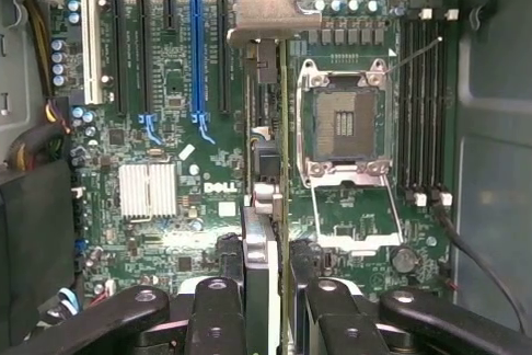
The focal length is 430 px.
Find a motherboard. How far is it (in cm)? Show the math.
Location: (180, 113)
Endpoints: (71, 117), (453, 100)
Span in pixels = sqrt((453 - 71)^2 + (117 - 100)^2) = 382 px
True span ≈ 30.6 cm
Depth = focal length * true span / span in pixels = 430 * 30.6 / 382 = 34.4 cm
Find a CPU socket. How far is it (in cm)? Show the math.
Location: (340, 104)
Endpoints: (341, 71), (343, 182)
Span in pixels = sqrt((343 - 341)^2 + (182 - 71)^2) = 111 px
True span ≈ 8.8 cm
Depth = focal length * true span / span in pixels = 430 * 8.8 / 111 = 34.1 cm
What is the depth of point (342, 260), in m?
0.35
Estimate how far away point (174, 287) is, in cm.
35.3
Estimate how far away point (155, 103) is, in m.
0.34
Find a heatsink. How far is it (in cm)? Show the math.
Location: (148, 184)
Endpoints: (120, 191), (176, 189)
Span in pixels = sqrt((176 - 120)^2 + (191 - 189)^2) = 56 px
True span ≈ 4.4 cm
Depth = focal length * true span / span in pixels = 430 * 4.4 / 56 = 33.8 cm
